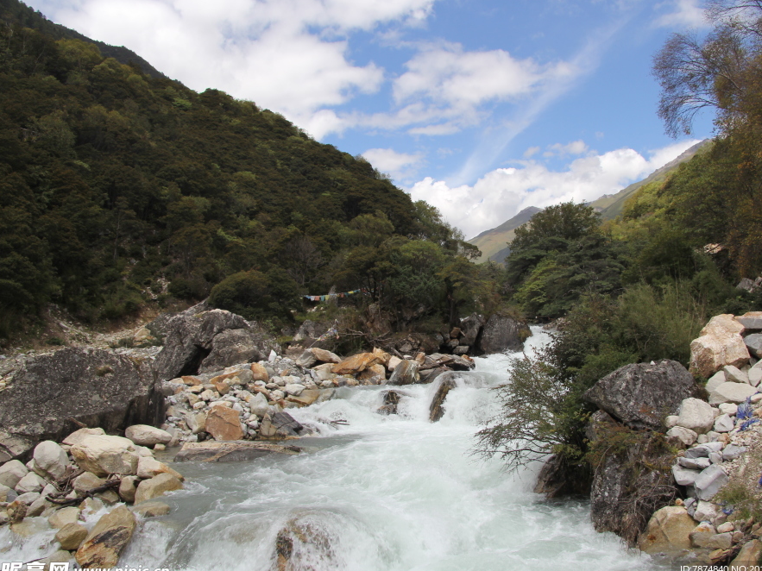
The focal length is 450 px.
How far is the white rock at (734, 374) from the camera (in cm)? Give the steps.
Opposite edges: (723, 372), (748, 376)
Actual size ≈ 33.4 cm
Size in pixels = √((748 - 723)² + (376 - 372)²) = 25 px
Distance from the camera = focal length · actual size / size in pixels = 450 · 33.4 / 25 = 601.2 cm
